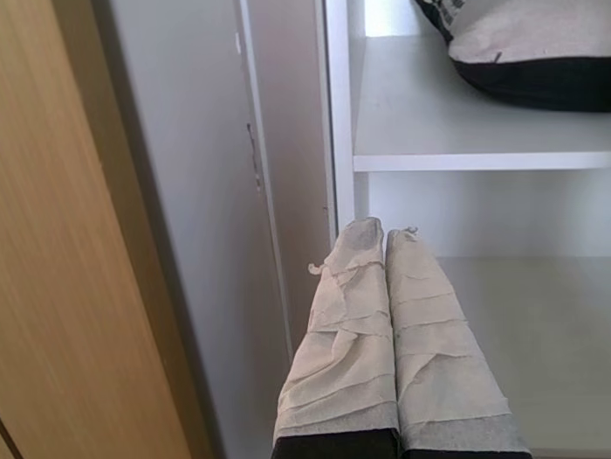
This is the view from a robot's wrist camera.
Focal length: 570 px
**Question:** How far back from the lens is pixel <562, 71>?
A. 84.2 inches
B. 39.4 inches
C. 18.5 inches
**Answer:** C

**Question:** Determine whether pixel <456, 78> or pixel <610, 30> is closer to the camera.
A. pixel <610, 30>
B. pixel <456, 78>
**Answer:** A

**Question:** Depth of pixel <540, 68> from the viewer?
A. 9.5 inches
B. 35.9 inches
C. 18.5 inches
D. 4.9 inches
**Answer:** C

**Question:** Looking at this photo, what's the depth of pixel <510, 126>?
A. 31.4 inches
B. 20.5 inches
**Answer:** B

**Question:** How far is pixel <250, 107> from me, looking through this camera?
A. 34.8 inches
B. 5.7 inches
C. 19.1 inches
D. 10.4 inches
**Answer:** C

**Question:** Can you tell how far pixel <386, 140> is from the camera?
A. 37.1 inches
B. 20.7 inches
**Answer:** B

